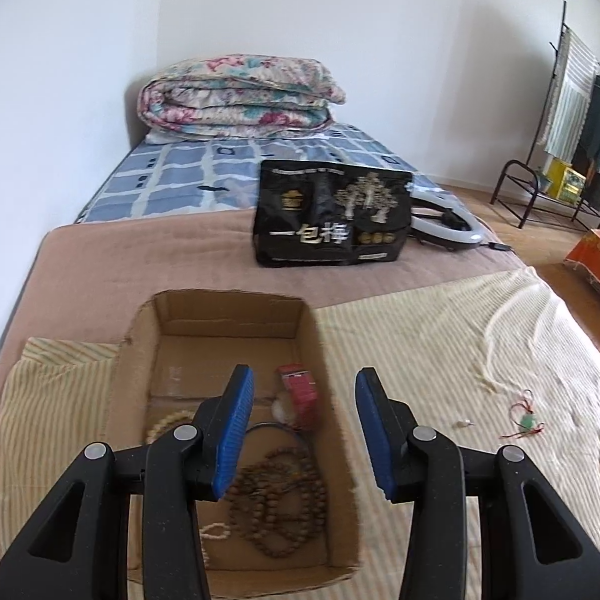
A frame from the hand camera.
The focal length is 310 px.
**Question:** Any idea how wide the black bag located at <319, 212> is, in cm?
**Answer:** Roughly 14.8 cm.

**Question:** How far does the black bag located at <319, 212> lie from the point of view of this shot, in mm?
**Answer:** Roughly 414 mm.

